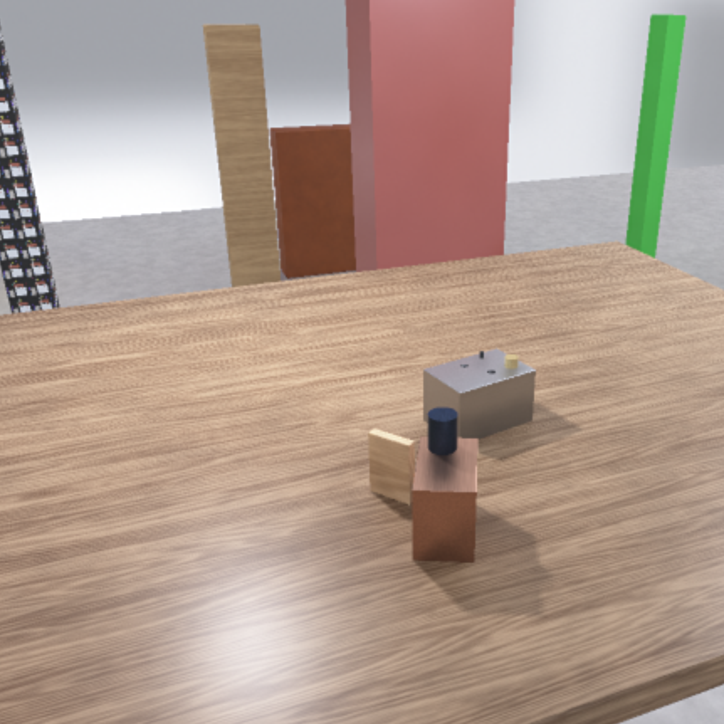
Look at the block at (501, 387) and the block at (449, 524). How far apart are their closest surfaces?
Approximately 99 mm.

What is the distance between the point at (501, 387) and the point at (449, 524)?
Approximately 217 mm.

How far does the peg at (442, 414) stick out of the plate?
Approximately 32 mm.

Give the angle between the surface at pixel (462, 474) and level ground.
Approximately 0 degrees.

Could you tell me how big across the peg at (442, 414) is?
Approximately 25 mm.

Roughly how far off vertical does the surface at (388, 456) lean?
Approximately 0 degrees.

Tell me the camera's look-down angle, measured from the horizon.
Approximately 25 degrees.

